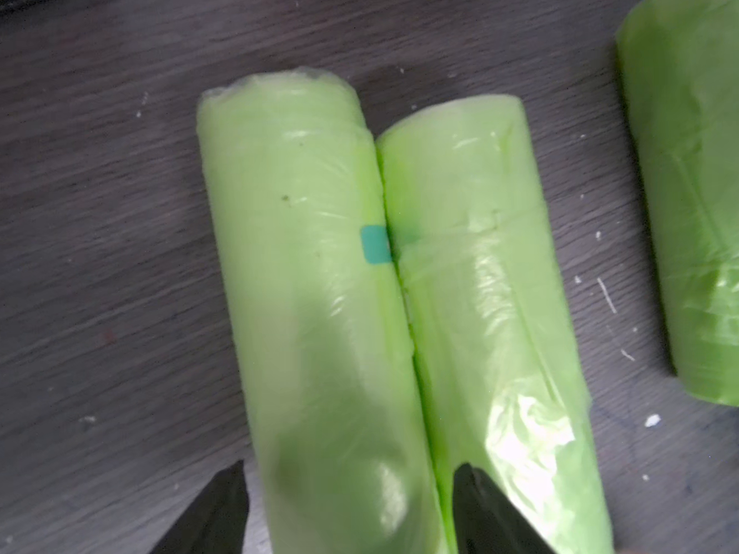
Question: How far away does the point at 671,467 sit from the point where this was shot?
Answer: 17.3 cm

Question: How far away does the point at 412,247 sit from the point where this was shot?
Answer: 10.2 cm

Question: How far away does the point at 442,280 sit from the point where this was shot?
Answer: 10.0 cm

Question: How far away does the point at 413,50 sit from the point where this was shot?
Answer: 15.0 cm

